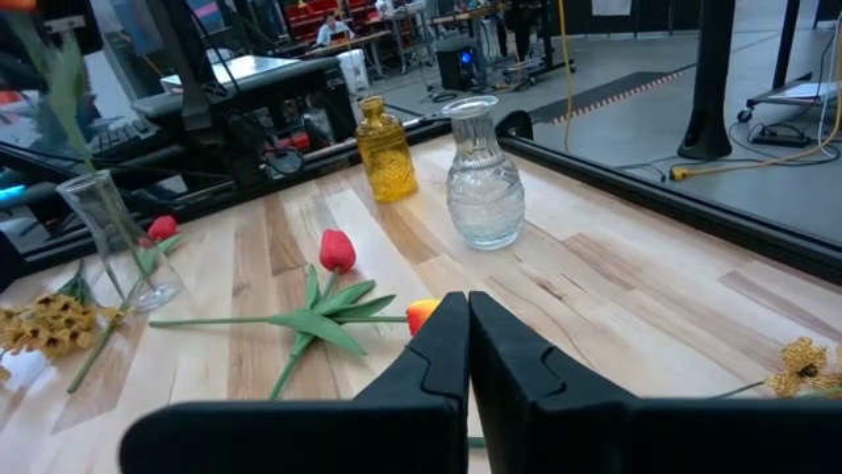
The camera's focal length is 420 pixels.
The yellow bottle on the left side of the tool? Yes or no? yes
The green stem seen at 226,320 on the left side of the tool? Yes or no? yes
The red tulip seen at 337,256 on the left side of the tool? Yes or no? yes
Given the wrist camera frame, should the end effector be moved up or down to point directly at the green stem seen at 226,320? Reply in plain English. Aiming the end effector at the green stem seen at 226,320 requires, in the camera image, a move down.
Could you estimate how far the yellow bottle is from the camera, in inches? Round it. Reply in plain English. The yellow bottle has a depth from the camera of 21 inches.
